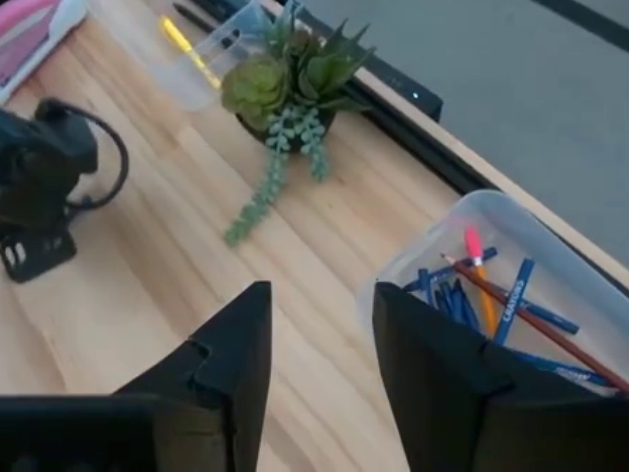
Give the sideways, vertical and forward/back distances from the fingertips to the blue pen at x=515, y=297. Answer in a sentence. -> The gripper-frame move from the fingertips to the blue pen at x=515, y=297 is 163 mm to the right, 119 mm down and 204 mm forward.
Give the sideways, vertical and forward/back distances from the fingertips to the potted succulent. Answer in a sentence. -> The gripper-frame move from the fingertips to the potted succulent is 12 mm to the left, 25 mm up and 321 mm forward.
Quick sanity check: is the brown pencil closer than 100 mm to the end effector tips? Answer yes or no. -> no
